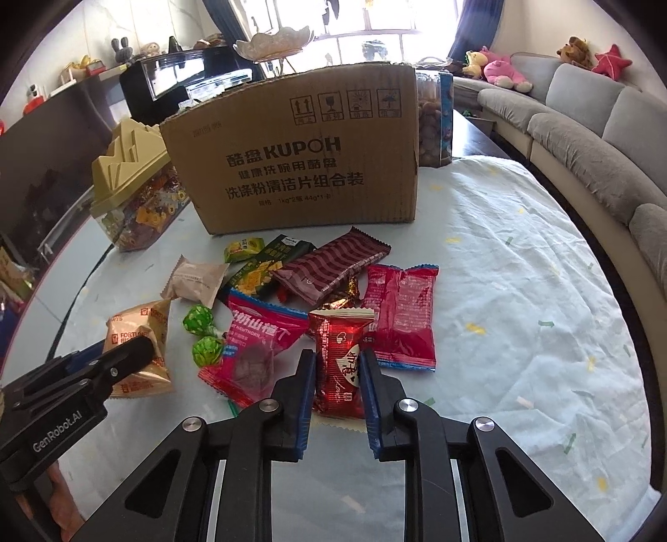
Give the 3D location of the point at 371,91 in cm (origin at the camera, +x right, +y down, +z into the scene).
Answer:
(2.5, -14.0, 14.4)

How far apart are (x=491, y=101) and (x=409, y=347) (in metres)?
1.709

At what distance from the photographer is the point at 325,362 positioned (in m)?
0.111

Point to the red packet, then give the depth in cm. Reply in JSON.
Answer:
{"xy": [340, 362], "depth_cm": 10.9}

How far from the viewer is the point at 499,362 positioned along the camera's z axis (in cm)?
14.0

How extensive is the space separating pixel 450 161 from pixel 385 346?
305mm

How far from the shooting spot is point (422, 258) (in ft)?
0.688

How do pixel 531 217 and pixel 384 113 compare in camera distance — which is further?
pixel 531 217

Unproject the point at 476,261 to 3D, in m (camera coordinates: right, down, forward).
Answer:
(0.120, -0.022, 0.199)

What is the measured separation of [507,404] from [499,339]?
0.047 m

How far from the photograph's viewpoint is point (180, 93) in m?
1.017

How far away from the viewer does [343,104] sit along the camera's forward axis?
154 mm

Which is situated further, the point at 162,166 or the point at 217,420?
the point at 162,166

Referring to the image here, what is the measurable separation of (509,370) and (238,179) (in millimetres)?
270

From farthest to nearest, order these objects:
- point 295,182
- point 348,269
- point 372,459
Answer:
point 295,182 > point 348,269 > point 372,459

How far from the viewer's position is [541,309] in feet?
0.512

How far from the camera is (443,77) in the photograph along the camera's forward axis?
0.727 feet

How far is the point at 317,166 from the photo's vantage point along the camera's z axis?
0.656 ft
